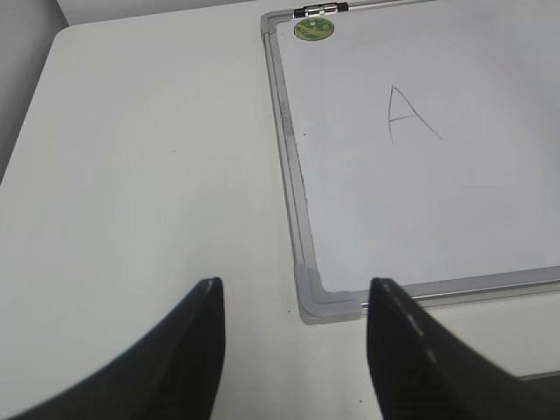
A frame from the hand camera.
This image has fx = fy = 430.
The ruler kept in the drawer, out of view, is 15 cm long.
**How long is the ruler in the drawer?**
15 cm

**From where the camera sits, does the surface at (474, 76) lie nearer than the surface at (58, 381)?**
no

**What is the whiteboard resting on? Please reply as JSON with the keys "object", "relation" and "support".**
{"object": "whiteboard", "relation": "on", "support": "white table"}

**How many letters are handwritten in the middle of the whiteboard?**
There is one handwritten letter.

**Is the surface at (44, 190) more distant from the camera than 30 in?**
no

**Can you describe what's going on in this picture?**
A whiteboard with a grey frame lies on a plain white surface, with a letter A drawn on it in thin lines. A marker and a green oval sit near its top edge. Two dark, blurry gripper fingers reach in from the bottom of the view.

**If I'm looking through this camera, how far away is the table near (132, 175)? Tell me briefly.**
The z-distance from the camera to the table near (132, 175) is 17.9 in.

